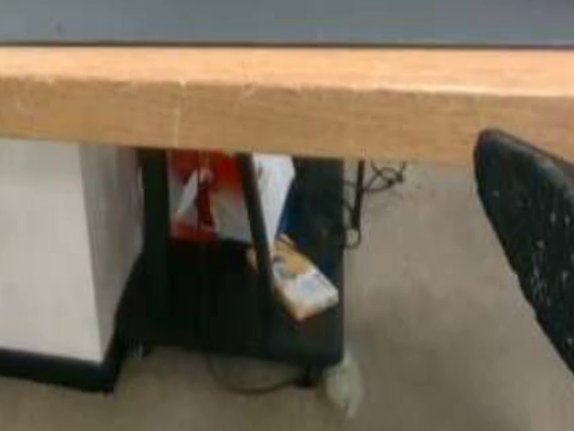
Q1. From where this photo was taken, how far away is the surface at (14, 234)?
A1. approx. 1115 millimetres

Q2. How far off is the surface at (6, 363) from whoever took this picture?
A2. approx. 1210 millimetres

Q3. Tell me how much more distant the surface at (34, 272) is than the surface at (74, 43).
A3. approx. 880 millimetres

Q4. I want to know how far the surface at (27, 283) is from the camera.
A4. approx. 1151 millimetres

